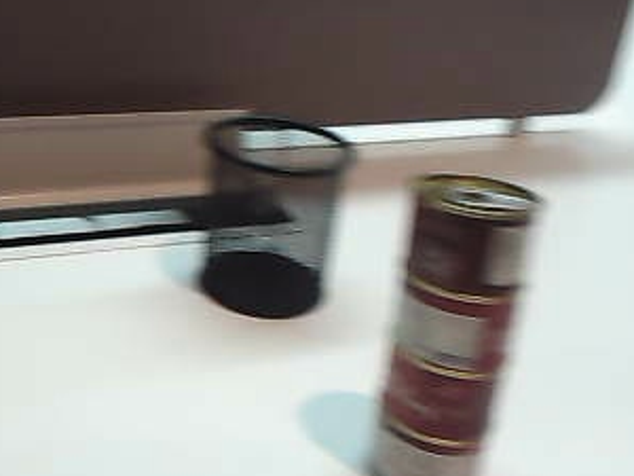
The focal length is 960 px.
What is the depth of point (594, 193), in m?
0.82
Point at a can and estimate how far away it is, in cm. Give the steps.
Pixel: (472, 221)
Edge pixels: (414, 229), (524, 240)
Span in pixels = √((524 − 414)² + (240 − 229)²) = 111 px
Physical span ≈ 4.3 cm
Distance = focal length × physical span ÷ span in pixels = 960 × 4.3 ÷ 111 = 37.2 cm
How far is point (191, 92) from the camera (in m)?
0.78
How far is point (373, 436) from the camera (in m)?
0.46
